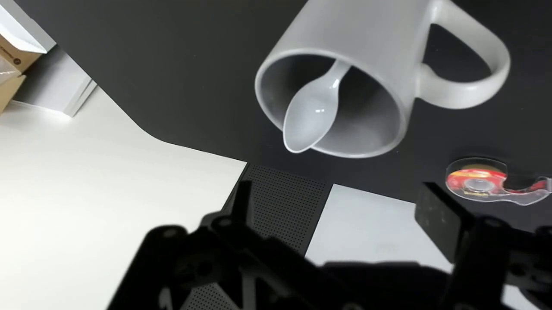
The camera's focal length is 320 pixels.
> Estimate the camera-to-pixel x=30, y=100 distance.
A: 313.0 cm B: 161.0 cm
B: 161.0 cm
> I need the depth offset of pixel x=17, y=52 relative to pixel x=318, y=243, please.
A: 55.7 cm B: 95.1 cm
A: 55.7 cm
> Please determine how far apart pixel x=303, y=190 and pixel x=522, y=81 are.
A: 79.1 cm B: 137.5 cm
A: 79.1 cm
